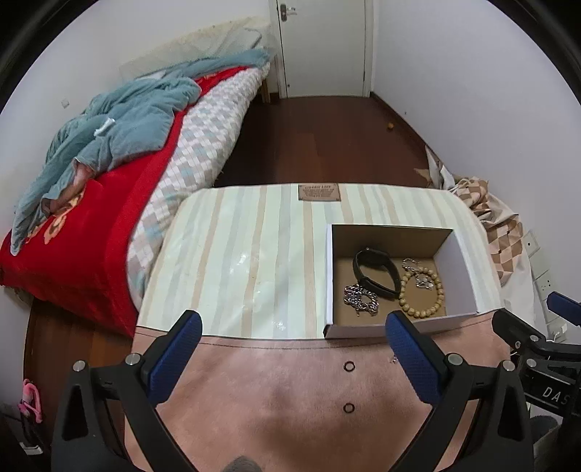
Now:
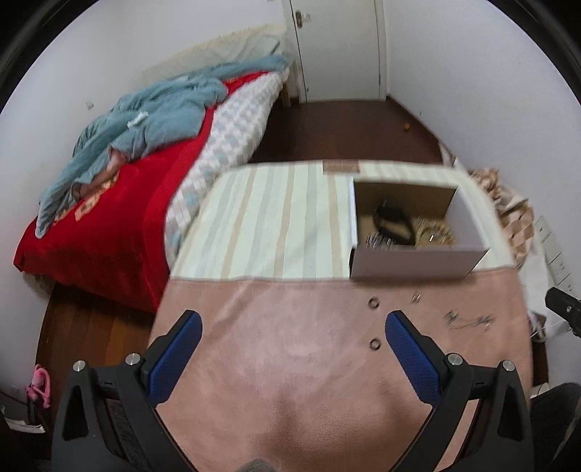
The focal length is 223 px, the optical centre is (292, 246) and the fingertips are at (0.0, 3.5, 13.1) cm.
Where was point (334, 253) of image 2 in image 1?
[308, 308]
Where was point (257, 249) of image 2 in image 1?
[223, 301]
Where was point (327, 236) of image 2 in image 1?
[300, 285]
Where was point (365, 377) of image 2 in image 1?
[339, 438]
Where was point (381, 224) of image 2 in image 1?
[362, 274]
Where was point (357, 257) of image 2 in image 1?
[331, 330]
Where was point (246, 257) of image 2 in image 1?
[212, 309]
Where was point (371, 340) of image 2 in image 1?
[345, 404]
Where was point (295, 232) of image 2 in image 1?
[264, 280]
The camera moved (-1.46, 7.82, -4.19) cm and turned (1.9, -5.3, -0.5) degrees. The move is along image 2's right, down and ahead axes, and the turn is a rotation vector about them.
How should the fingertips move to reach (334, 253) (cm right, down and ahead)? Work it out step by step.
Same point in image 1: (308, 308)
Lens distortion: small
Corrected for the turn = (308, 308) rotated by (-1.9, 5.3, 0.5) degrees = (329, 317)
Shift in y = 317 - 253 = 64 px
Pixels from centre = 317 - 246 = 71 px
Depth = (focal length * move down - pixels from centre * move ahead) / shift = (223 * 7.82 - 71 * (-4.19)) / 64 = (1743.86 - (-297.49)) / 64 = 2041.35 / 64 = 31.9 cm
Right of the camera: about 6.2 cm
Down from the camera: about 1.0 cm
Offset = (right, down, depth) - fingertips = (6.2, 1.0, 31.9) - (0.0, 3.5, 13.1) = (6.2, -2.5, 18.8) cm
Between the fingers? no
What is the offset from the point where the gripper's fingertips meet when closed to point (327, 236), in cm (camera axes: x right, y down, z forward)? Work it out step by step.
Same point in image 1: (300, 285)
Lens distortion: small
Corrected for the turn = (300, 285) rotated by (-1.9, 5.3, 0.5) degrees = (321, 293)
Shift in y = 293 - 236 = 57 px
Pixels from centre = 293 - 246 = 47 px
Depth = (focal length * move down - pixels from centre * move ahead) / shift = (223 * 7.82 - 47 * (-4.19)) / 57 = (1743.86 - (-196.93)) / 57 = 1940.79 / 57 = 34.0 cm
Right of the camera = (x - centre x) * depth / focal length = (327 - 292) * 34.0 / 223 = 5.3 cm
Down from the camera = (y - centre y) * depth / focal length = (236 - 246) * 34.0 / 223 = -1.5 cm
Offset = (right, down, depth) - fingertips = (5.3, -1.5, 34.0) - (0.0, 3.5, 13.1) = (5.3, -5.0, 20.9) cm
Between the fingers? no
